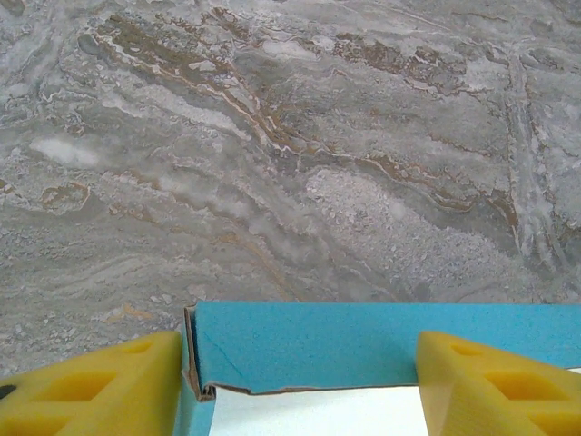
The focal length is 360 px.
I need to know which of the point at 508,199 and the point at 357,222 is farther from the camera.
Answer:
The point at 508,199.
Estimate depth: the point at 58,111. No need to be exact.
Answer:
Approx. 20 cm.
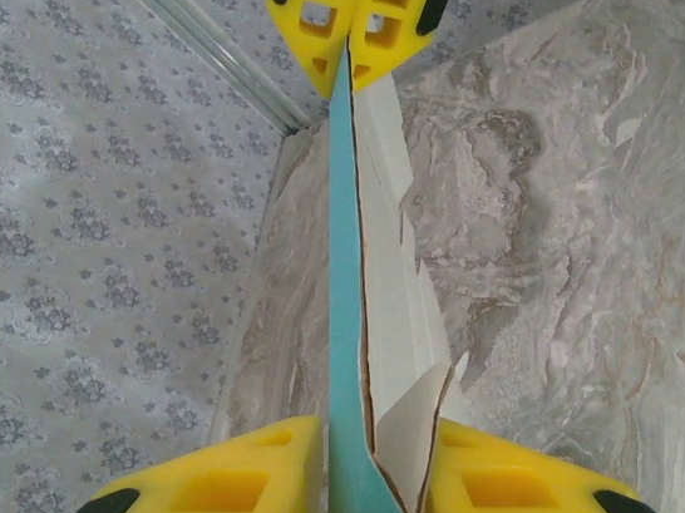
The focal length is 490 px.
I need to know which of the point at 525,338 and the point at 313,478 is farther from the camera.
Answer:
The point at 525,338.
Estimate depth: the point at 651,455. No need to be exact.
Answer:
Approx. 34 cm.
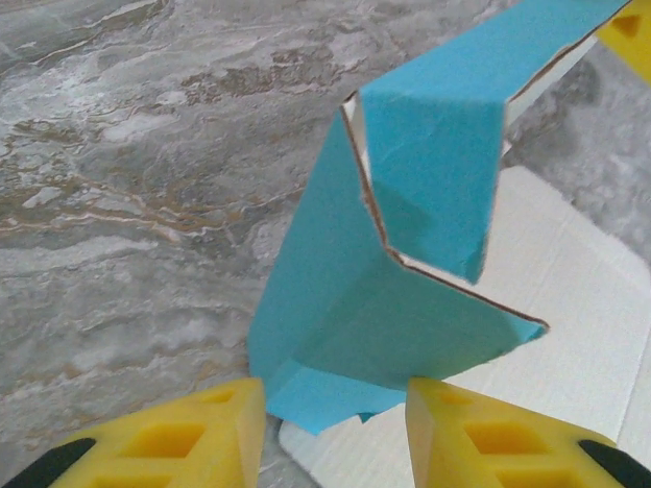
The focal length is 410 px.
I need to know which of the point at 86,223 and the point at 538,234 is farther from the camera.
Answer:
The point at 538,234.
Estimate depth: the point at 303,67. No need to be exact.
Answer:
Approx. 29 cm.
